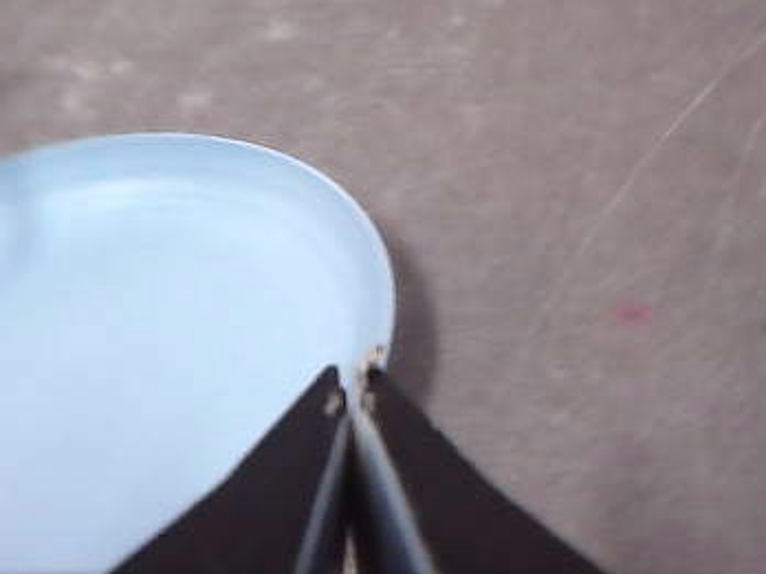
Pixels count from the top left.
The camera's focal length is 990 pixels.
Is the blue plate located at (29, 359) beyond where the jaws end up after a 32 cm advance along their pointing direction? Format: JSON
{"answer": false}
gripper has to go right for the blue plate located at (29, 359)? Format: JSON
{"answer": false}
